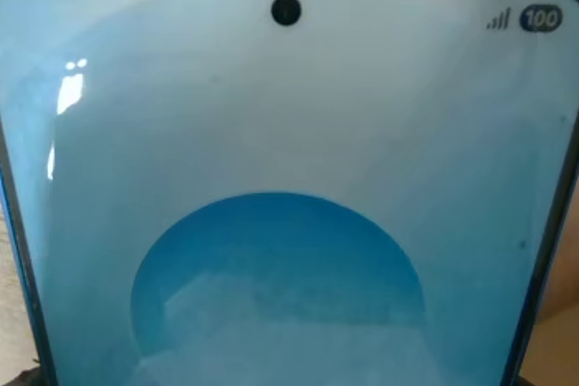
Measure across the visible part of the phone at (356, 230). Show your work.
Physical span ≈ 7.6 cm
Opposite edges: (9, 230), (558, 230)
Apparent span = 558 - 9 = 549 px
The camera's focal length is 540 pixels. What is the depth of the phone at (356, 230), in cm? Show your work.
Depth = focal length · physical span / apparent span = 540 · 7.6 / 549 = 7.5 cm
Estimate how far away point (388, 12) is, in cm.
6.3
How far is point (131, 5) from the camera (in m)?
0.06
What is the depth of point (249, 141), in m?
0.07
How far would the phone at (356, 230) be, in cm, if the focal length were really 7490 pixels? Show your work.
Depth = focal length · physical span / apparent span = 7490 · 7.6 / 549 = 103.7 cm
